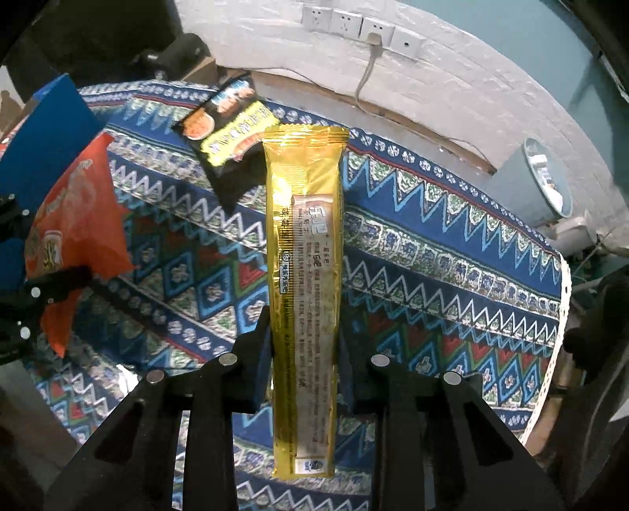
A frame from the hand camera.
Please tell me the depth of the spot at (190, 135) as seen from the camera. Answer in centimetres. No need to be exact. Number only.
17
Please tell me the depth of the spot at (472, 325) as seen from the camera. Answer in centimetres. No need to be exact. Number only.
17
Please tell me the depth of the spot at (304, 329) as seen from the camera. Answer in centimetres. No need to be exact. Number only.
10
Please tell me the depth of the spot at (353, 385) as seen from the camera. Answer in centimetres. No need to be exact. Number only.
7
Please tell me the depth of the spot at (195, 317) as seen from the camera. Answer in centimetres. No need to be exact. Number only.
17
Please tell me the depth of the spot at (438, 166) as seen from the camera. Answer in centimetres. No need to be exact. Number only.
19
